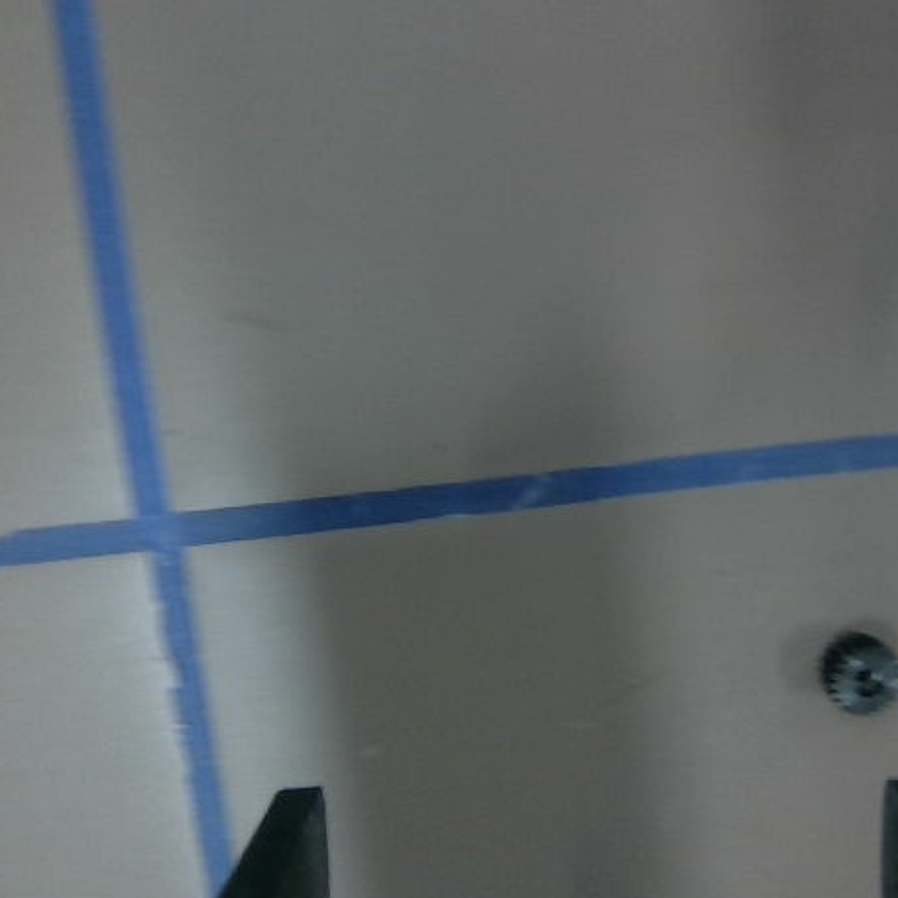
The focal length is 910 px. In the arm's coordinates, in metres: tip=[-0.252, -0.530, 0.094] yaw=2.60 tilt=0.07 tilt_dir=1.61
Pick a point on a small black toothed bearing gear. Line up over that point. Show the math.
Small black toothed bearing gear: at (861, 669)
Where the gripper would land: (558, 611)
Offset right in the picture ≈ 0.087 m
Offset up in the picture ≈ -0.019 m
Picture right, in the arm's axes = (cos(yaw), sin(yaw)) = (cos(2.60), sin(2.60)) = (-0.857, 0.516)
Picture up, in the arm's axes = (-sin(yaw), cos(yaw)) = (-0.516, -0.857)
Move = offset right · picture right + offset up · picture up = 0.087 · (-0.857, 0.516) + (-0.019) · (-0.516, -0.857) = (-0.065, 0.061) m
Target = tip + move = (-0.252, -0.530) + (-0.065, 0.061) = (-0.317, -0.469) m
Length of the move = √((-0.065)² + 0.061²) = 0.089 m
Lined up before the move (within 0.02 m)? 0.089 ≥ 0.02, so no
